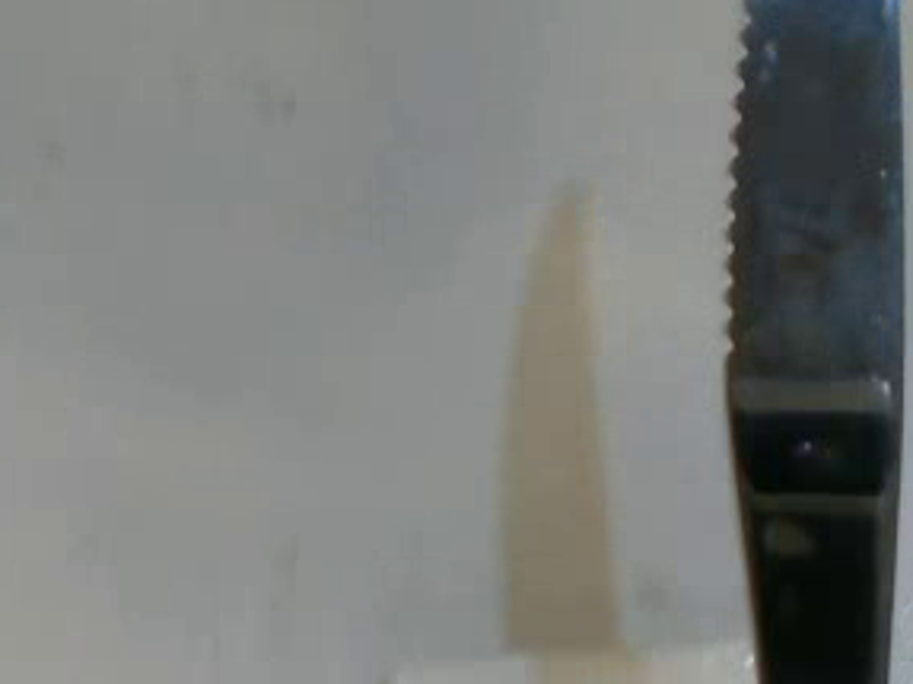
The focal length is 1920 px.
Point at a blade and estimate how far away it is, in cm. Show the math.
Pixel: (815, 237)
Edges: (730, 357), (901, 357)
Apparent span = 901 - 730 = 171 px
Actual span ≈ 1.2 cm
Depth = focal length × actual span / apparent span = 1920 × 1.2 / 171 = 13.5 cm
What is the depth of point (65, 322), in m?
0.33
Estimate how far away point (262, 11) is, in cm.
32.8
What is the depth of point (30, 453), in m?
0.32
